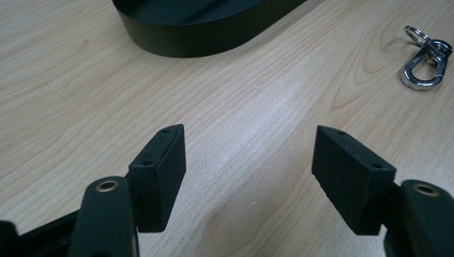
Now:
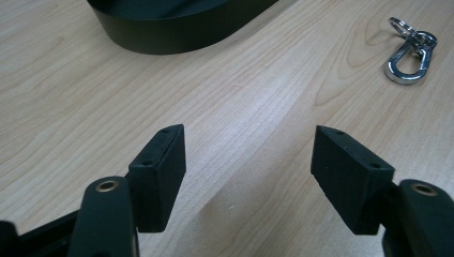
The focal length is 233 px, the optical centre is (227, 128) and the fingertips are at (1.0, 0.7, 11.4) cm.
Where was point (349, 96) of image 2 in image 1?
[366, 100]
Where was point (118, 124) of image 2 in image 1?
[143, 122]
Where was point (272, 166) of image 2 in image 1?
[292, 165]
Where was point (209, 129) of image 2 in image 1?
[230, 128]
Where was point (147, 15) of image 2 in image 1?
[167, 20]
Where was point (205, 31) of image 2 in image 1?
[225, 36]
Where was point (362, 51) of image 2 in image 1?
[378, 58]
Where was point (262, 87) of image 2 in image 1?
[281, 90]
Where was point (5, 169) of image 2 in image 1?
[38, 162]
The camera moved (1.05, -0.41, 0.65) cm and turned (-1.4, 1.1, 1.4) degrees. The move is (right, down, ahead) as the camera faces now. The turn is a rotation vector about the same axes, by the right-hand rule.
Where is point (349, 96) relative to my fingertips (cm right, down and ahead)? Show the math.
In image 1: (366, 100)
Lens distortion: small
With the camera's turn undone = (366, 100) rotated by (1.4, -1.1, -1.4) degrees = (360, 91)
Disparity in x = 360 - 349 = 11 px
Pixels from centre = 360 - 227 = 133 px
Depth = (focal length · move right - pixels from centre · move ahead) / disparity = (233 · 1.05 - 133 · 0.65) / 11 = (244.65 - 86.45) / 11 = 158.2 / 11 = 14.4 cm
Right of the camera = (x - centre x) · depth / focal length = (349 - 227) · 14.4 / 233 = 7.5 cm
Down from the camera = (y - centre y) · depth / focal length = (96 - 128) · 14.4 / 233 = -2.0 cm
Offset = (right, down, depth) - fingertips = (7.5, -2.0, 14.4) - (1.0, 0.7, 11.4) = (6.5, -2.7, 3.0) cm
Would closing now pinch that exact spot? no
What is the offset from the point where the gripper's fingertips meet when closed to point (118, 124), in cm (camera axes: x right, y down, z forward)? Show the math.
In image 1: (143, 122)
Lens distortion: small
With the camera's turn undone = (143, 122) rotated by (1.4, -1.1, -1.4) degrees = (138, 118)
Disparity in x = 138 - 118 = 20 px
Pixels from centre = 138 - 227 = -89 px
Depth = (focal length · move right - pixels from centre · move ahead) / disparity = (233 · 1.05 - (-89) · 0.65) / 20 = (244.65 - (-57.85)) / 20 = 302.5 / 20 = 15.1 cm
Right of the camera = (x - centre x) · depth / focal length = (118 - 227) · 15.1 / 233 = -7.1 cm
Down from the camera = (y - centre y) · depth / focal length = (124 - 128) · 15.1 / 233 = -0.3 cm
Offset = (right, down, depth) - fingertips = (-7.1, -0.3, 15.1) - (1.0, 0.7, 11.4) = (-8.1, -1.0, 3.7) cm
Would closing now pinch that exact spot? no
